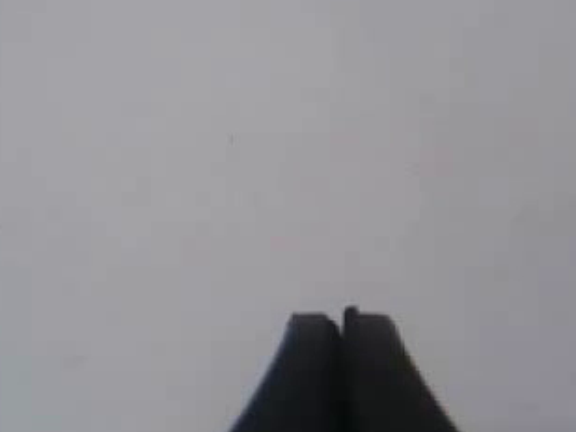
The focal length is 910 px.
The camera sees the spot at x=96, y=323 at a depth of 29.1 cm.
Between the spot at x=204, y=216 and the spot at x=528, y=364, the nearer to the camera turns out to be the spot at x=528, y=364.
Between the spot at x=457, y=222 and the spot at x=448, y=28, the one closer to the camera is the spot at x=457, y=222.
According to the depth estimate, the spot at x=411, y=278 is 29.3 cm from the camera.
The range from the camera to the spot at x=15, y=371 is 28.2 cm.
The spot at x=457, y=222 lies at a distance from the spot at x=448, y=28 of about 11.4 cm.
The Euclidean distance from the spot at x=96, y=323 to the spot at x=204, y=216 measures 5.3 cm.
